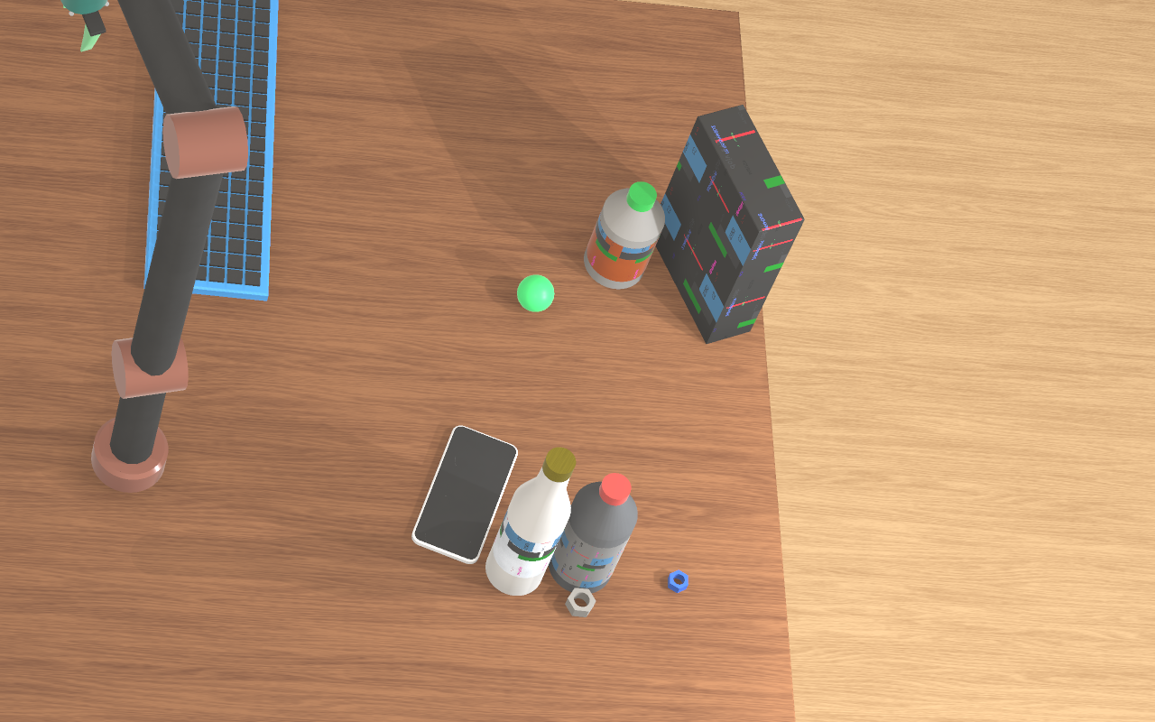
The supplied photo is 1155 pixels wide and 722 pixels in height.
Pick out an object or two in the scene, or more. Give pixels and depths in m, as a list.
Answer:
- bottle (624,236): 3.908 m

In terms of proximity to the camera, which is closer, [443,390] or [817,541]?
[443,390]

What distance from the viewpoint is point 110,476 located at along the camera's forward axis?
3.712 metres

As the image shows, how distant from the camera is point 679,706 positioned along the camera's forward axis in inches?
147.45

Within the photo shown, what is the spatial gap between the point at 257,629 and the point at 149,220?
482 mm

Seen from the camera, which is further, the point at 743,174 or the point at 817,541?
the point at 817,541

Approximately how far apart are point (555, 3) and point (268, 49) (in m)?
0.348

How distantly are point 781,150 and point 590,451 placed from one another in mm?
1472

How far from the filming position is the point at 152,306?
346.1 cm

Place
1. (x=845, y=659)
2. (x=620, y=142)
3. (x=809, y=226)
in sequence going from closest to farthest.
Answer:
1. (x=620, y=142)
2. (x=845, y=659)
3. (x=809, y=226)

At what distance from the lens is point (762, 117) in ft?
17.356

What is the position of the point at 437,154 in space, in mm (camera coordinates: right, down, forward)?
(-153, -225, 4030)

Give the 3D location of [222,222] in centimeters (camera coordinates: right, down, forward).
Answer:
(-37.6, -14.7, 390.9)

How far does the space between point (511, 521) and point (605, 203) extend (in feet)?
1.395

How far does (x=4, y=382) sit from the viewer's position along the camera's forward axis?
377.0cm

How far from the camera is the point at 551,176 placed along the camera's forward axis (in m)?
4.048

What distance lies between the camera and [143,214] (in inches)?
153.93

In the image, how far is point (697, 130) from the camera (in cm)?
385.7
